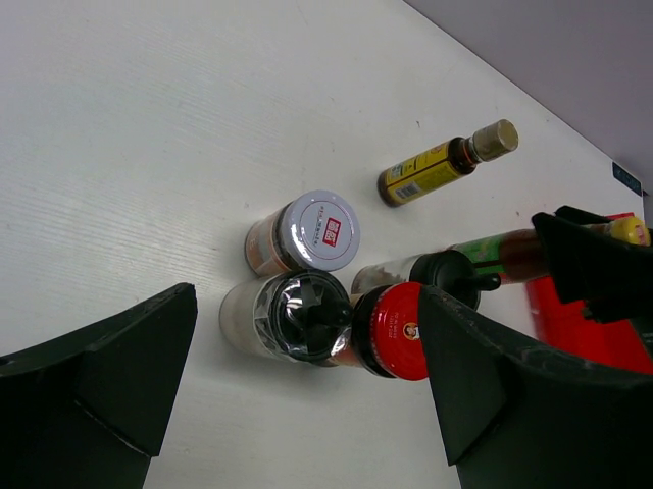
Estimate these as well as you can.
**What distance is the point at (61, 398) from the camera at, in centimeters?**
7.2 cm from the camera.

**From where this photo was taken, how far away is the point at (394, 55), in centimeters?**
50.2 cm from the camera.

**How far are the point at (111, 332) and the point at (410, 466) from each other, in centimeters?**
~39.9 cm

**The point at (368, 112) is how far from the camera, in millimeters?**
About 463 mm.

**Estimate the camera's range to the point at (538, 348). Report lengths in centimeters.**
The camera is 8.6 cm from the point at (538, 348).

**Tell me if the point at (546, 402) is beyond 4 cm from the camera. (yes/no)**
yes

